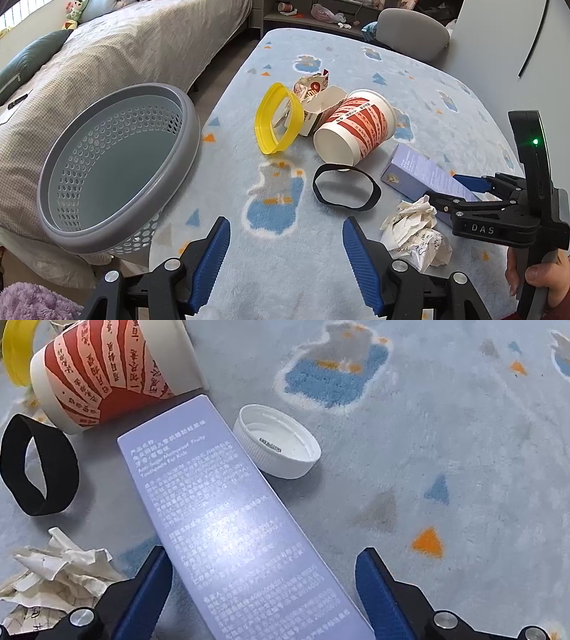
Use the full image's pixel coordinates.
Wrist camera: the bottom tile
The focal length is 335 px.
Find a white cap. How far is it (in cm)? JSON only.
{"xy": [277, 440], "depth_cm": 14.9}
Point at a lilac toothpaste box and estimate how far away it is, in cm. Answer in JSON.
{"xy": [247, 565], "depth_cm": 10.5}
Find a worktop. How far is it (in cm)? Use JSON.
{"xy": [509, 440], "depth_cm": 16.3}
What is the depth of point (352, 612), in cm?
9.5
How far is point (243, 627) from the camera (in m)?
0.09
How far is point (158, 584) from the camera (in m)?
0.10
